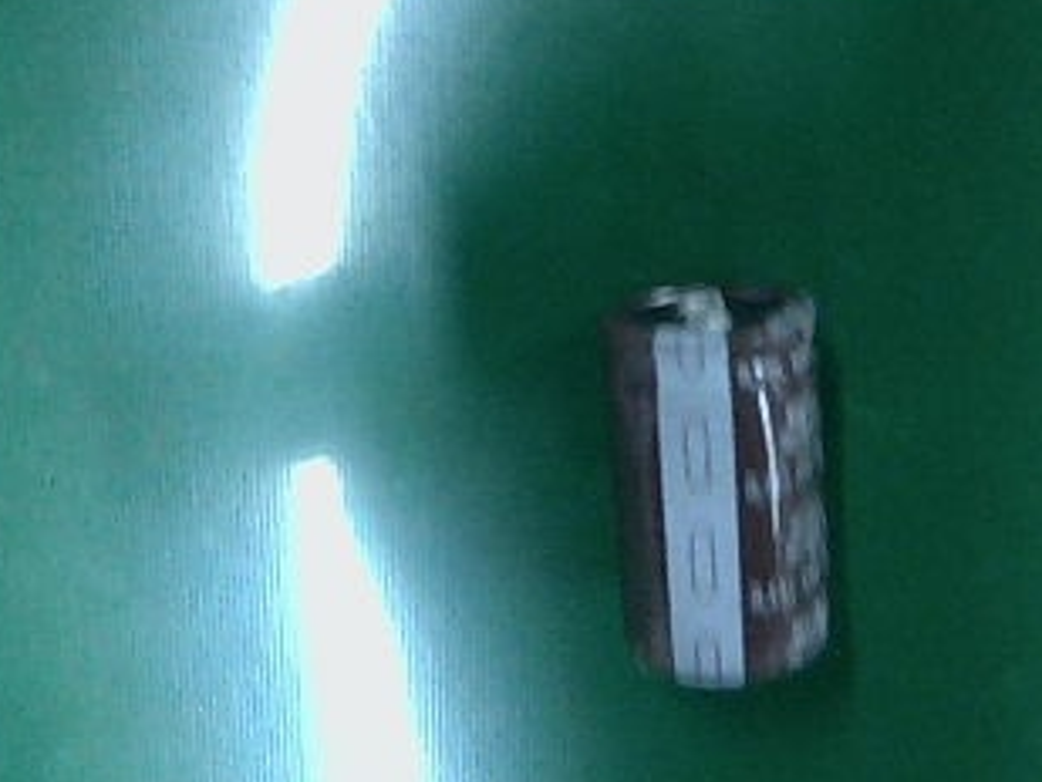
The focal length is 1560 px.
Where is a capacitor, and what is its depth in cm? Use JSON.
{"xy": [713, 365], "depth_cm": 21.8}
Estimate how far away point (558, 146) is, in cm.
22.1
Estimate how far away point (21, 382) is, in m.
0.23
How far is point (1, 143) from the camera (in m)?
0.22
